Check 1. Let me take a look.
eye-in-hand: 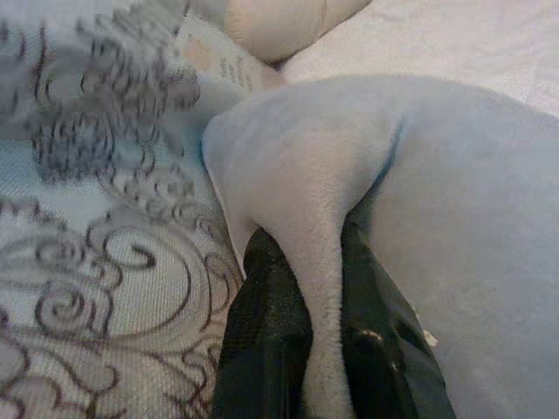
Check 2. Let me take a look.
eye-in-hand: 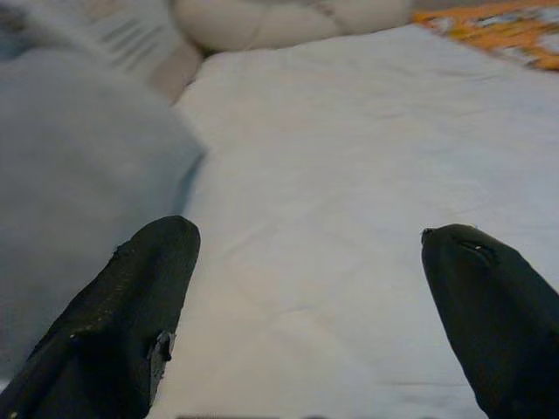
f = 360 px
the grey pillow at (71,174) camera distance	291 mm.
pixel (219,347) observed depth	305 mm.
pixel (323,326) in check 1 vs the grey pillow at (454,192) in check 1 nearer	Pixel (323,326) in check 1.
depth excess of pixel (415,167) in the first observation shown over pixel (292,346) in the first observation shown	53 mm.
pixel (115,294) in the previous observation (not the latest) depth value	109 mm.
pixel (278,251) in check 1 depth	73 mm.
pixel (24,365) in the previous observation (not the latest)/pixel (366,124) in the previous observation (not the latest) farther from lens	Pixel (366,124) in the previous observation (not the latest).
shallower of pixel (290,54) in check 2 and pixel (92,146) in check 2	Pixel (92,146) in check 2.
